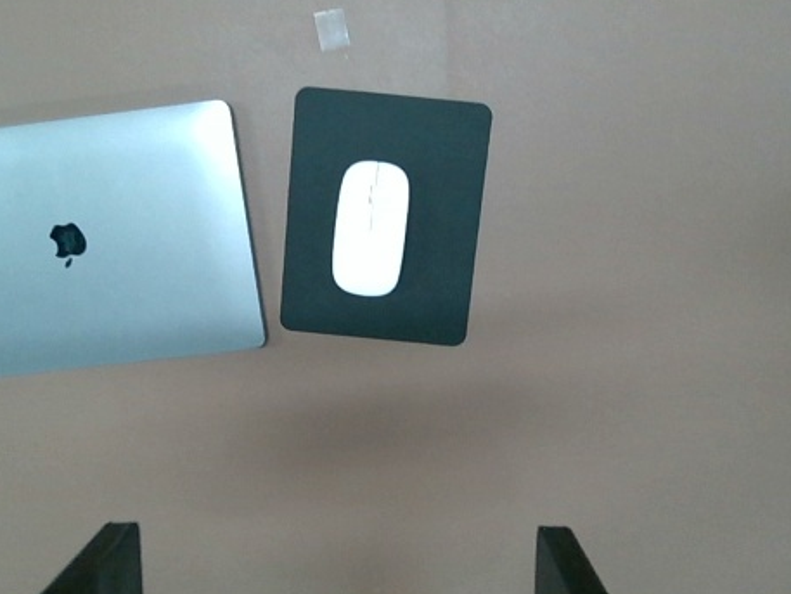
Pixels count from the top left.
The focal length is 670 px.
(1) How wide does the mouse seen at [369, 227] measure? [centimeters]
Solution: around 5.9 cm
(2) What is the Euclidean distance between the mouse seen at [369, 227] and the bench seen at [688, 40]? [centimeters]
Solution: around 29.7 cm
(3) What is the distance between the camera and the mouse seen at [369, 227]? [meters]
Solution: around 0.559 m
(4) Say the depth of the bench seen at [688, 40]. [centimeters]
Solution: around 53.5 cm
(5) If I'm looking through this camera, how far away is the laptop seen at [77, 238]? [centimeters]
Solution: around 56.4 cm
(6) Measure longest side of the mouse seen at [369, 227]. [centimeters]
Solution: around 11.3 cm
